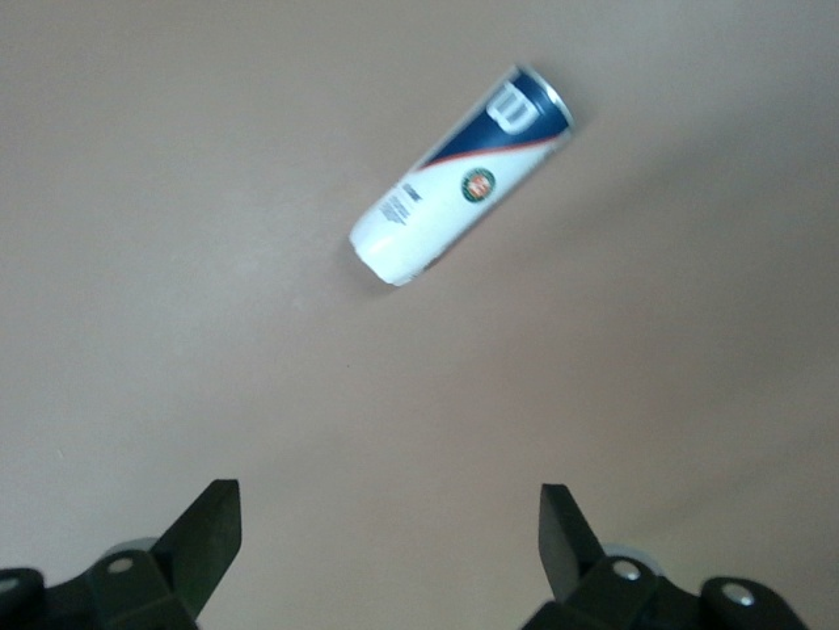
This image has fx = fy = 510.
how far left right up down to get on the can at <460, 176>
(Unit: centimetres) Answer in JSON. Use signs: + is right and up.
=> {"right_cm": 4.1, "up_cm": 15.8}
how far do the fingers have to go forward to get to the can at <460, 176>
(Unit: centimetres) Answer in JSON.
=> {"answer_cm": 27.3}
